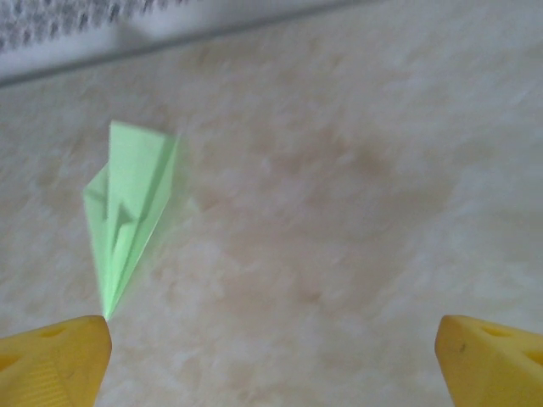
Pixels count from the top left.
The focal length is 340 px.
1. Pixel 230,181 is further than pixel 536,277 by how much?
Pixel 230,181 is farther by 11.8cm.
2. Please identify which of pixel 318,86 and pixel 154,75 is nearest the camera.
The nearer one is pixel 318,86.
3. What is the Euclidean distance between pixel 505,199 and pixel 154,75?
My estimate is 44.1cm.
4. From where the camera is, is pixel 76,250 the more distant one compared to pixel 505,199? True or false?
true
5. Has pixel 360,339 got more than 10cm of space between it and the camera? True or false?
true
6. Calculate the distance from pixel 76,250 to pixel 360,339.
It's about 31.3cm.
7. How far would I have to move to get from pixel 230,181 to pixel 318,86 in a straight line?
That's roughly 14.3cm.
